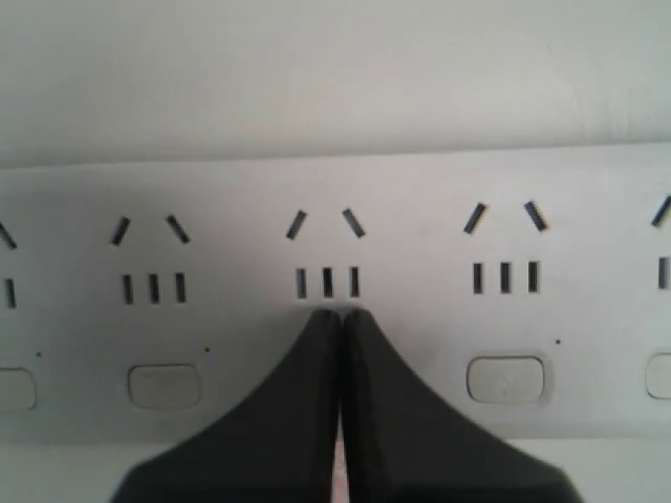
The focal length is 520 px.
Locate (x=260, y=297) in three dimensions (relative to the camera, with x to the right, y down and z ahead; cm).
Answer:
(-1.7, 1.6, 12.0)

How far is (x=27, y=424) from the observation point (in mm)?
126

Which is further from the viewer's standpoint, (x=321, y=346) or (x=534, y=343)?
(x=534, y=343)

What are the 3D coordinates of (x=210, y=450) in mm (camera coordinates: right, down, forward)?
(-15, 26, 61)

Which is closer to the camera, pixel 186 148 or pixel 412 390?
pixel 412 390

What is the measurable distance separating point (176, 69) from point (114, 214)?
1.57 inches

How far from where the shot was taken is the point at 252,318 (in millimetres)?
121

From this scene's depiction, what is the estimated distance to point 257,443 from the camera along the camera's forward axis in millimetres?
63

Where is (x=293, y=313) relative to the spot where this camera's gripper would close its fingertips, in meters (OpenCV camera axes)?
(-0.011, -0.014, 0.000)

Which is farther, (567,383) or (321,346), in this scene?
(567,383)

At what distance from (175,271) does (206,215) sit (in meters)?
0.01

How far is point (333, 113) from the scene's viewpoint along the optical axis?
5.16 inches

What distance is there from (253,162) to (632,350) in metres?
0.10

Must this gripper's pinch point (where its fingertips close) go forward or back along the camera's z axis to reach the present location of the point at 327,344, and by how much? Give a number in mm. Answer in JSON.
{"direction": "back", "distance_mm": 23}

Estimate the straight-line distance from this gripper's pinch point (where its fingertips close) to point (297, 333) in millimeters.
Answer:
14

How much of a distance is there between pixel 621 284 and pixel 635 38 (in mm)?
60

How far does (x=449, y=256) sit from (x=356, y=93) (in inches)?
1.84

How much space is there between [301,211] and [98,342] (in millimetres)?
57

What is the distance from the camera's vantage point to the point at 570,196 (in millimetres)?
116

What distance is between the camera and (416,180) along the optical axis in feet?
0.38

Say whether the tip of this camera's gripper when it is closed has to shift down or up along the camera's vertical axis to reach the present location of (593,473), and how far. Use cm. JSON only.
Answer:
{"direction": "down", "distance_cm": 3.5}

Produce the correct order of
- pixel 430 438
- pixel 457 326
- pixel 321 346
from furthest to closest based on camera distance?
pixel 457 326
pixel 321 346
pixel 430 438

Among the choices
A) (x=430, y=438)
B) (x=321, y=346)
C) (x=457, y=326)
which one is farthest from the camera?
(x=457, y=326)

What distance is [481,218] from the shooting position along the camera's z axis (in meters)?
0.12

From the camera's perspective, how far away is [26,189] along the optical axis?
0.12 meters

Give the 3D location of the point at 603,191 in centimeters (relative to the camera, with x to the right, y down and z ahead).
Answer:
(6.0, -0.8, 11.6)

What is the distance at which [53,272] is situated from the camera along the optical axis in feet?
0.40
